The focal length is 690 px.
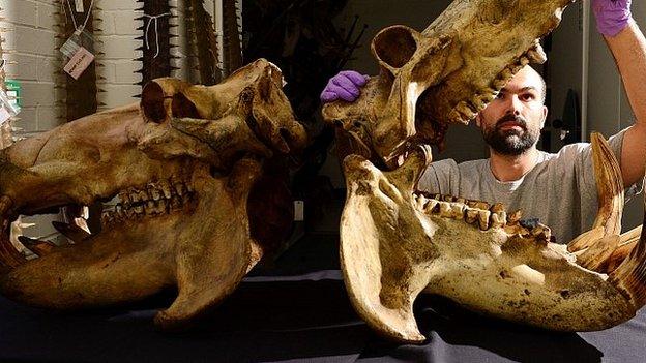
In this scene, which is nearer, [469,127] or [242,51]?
[242,51]

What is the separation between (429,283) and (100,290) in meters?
0.62

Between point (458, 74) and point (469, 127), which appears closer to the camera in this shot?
point (458, 74)

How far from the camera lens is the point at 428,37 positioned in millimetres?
1248

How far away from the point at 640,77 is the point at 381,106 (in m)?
0.66

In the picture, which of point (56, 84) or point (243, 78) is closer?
point (243, 78)

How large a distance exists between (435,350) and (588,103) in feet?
8.94

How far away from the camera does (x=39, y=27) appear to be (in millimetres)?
2457

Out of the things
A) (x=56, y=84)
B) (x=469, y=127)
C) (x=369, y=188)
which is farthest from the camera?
(x=469, y=127)

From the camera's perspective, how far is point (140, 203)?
137 cm

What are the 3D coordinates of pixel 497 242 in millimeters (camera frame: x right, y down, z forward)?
(302, 106, 1195)

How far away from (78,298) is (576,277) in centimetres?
91

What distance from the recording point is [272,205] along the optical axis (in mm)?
1426

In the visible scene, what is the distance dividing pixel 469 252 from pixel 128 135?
0.70 m

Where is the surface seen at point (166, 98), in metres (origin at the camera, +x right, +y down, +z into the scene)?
(-0.30, -0.16, 1.33)

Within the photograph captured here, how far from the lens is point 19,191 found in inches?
52.9

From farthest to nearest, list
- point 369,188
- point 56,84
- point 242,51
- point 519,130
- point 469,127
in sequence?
point 469,127 → point 242,51 → point 56,84 → point 519,130 → point 369,188

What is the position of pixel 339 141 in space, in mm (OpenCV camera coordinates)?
(31, -79, 1343)

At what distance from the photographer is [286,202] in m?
1.44

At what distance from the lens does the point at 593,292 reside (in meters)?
1.12

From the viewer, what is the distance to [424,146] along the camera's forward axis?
128cm

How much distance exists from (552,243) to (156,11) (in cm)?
193

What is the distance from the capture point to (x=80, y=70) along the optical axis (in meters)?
2.61
